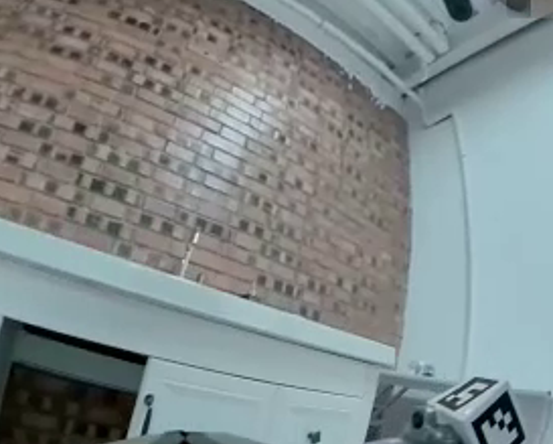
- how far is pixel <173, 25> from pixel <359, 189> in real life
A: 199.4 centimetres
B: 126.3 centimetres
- B
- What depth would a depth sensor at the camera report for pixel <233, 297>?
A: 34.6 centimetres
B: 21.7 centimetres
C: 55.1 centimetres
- C
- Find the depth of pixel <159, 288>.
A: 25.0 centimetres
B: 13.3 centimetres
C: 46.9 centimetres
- C
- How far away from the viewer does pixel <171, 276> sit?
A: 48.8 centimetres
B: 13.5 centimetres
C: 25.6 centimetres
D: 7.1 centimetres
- A
